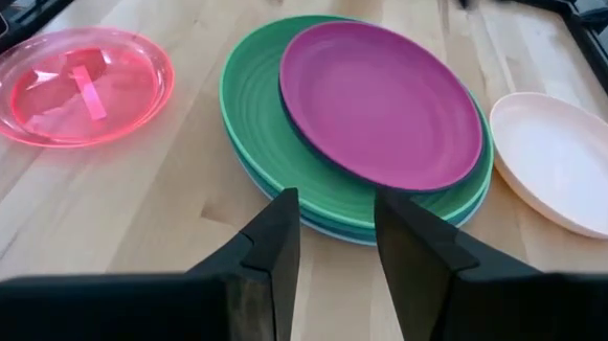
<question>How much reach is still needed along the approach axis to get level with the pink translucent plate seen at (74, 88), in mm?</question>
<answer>Approximately 217 mm.</answer>
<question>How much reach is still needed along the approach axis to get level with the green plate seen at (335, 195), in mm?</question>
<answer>Approximately 132 mm.</answer>
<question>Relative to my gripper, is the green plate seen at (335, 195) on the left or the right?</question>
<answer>Going by the photo, right.</answer>
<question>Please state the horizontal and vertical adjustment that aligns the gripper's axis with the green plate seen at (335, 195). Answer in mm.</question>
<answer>Move the gripper 14 mm to the right and 64 mm down.</answer>
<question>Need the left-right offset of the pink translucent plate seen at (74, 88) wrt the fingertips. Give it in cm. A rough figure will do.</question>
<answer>Looks like 22 cm to the left.</answer>
